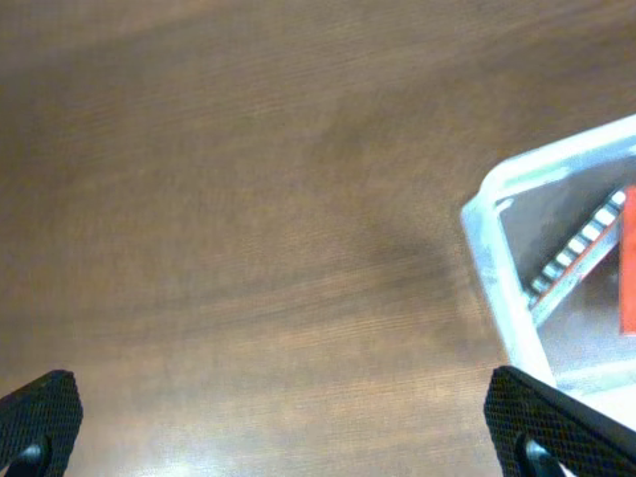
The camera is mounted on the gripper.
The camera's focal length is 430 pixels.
Laterally, the container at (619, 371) lies away from the gripper tips by 236 mm right.
Depth-wise, along the approach, the container lies in front of the fingers by 159 mm.
